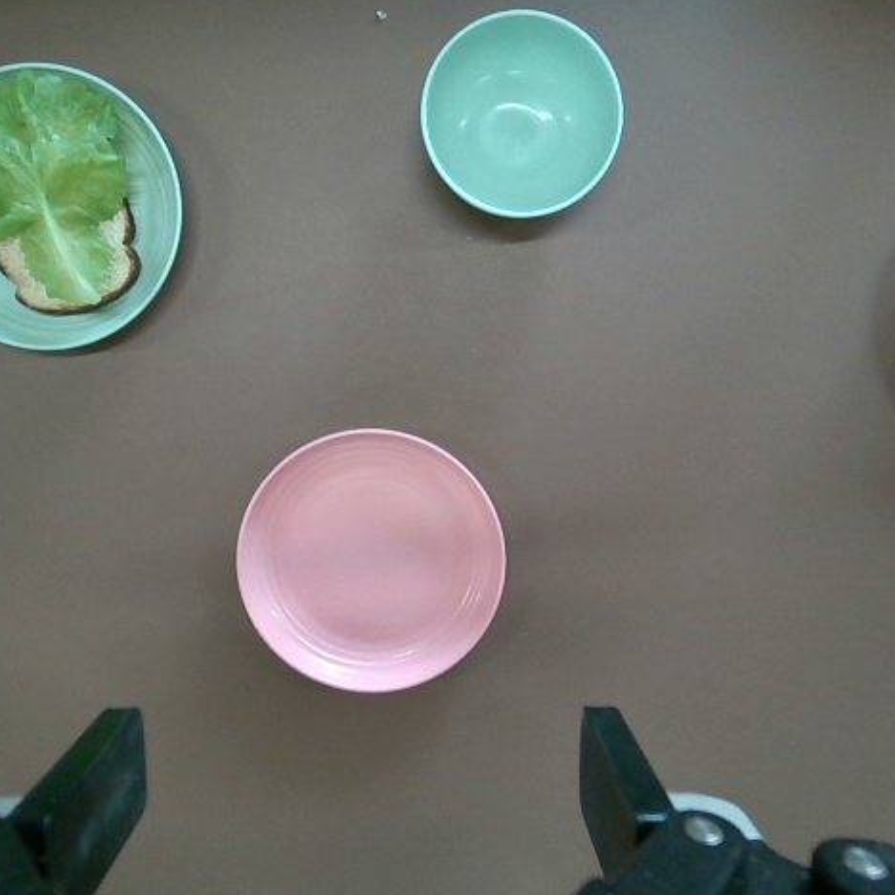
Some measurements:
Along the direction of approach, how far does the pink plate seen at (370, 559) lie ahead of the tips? The pink plate seen at (370, 559): 15.7 in.
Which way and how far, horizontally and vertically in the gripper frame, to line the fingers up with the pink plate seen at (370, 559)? It's 0.9 in left and 2.4 in down.
